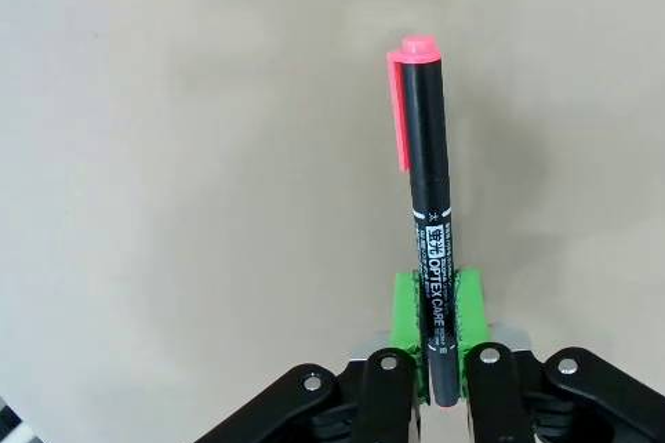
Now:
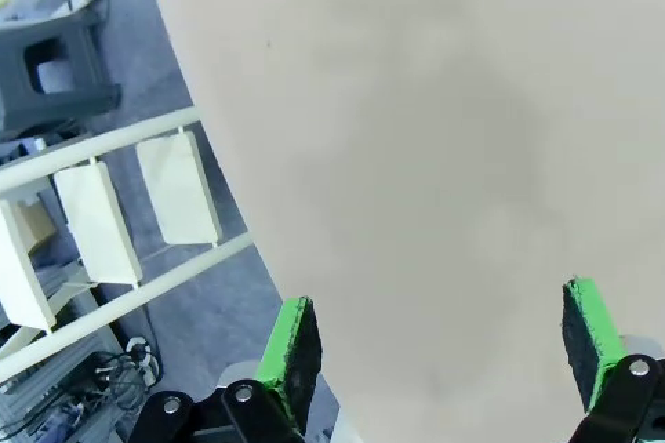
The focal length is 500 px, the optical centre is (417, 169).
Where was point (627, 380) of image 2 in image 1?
on the gripper
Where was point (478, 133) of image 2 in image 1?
[216, 408]
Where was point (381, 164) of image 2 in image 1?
[136, 428]
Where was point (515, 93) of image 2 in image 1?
[240, 371]
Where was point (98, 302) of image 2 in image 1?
hidden
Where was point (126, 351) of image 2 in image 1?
hidden
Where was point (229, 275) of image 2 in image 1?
hidden
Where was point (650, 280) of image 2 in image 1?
out of view
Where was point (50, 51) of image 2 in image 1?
out of view
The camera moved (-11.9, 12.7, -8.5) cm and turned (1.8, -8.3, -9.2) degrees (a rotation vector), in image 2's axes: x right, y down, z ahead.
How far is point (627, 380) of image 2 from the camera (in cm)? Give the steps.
Match in image 1: it moves with the camera, so can't triangulate
Depth ≈ 9.2 cm
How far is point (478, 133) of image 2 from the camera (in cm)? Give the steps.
Match in image 1: (216, 408)
Lens distortion: too large to triangulate
Depth ≈ 29.9 cm
